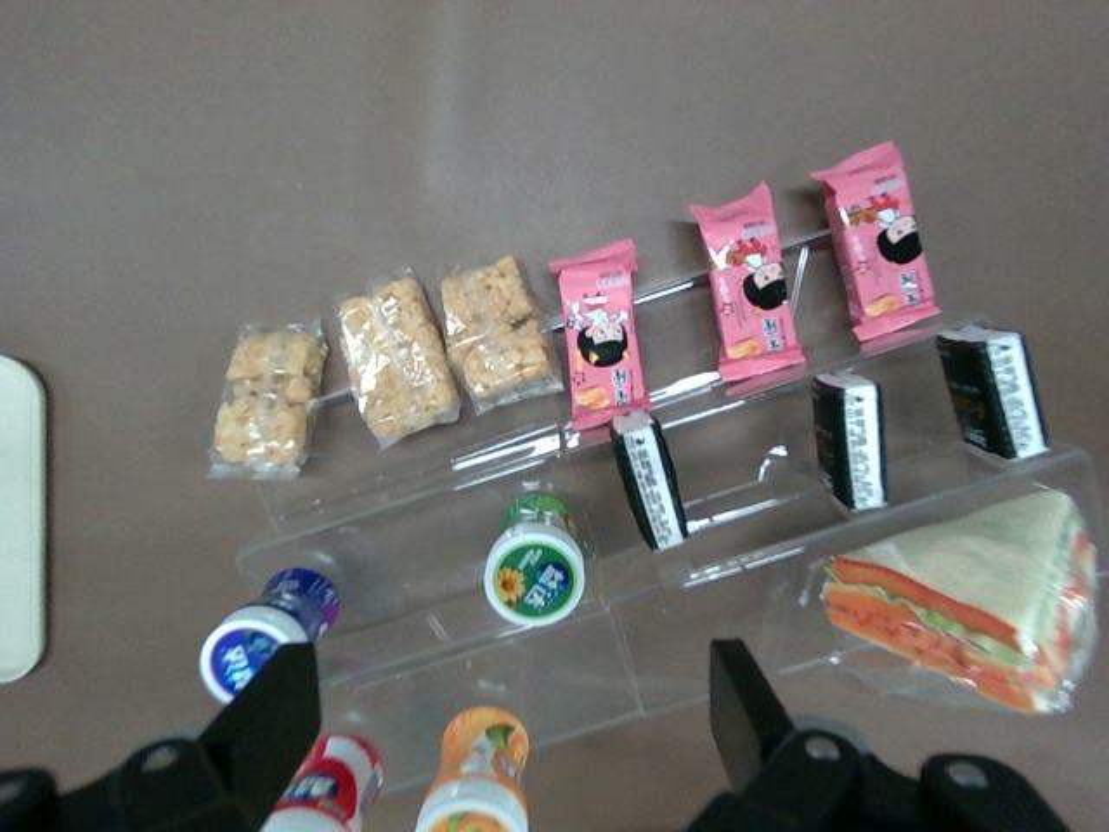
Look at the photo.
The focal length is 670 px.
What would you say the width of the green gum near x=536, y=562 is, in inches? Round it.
About 2 inches.
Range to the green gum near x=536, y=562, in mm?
364 millimetres, roughly.
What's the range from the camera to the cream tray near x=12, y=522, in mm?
The depth is 527 millimetres.
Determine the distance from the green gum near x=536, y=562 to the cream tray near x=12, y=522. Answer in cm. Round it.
45 centimetres
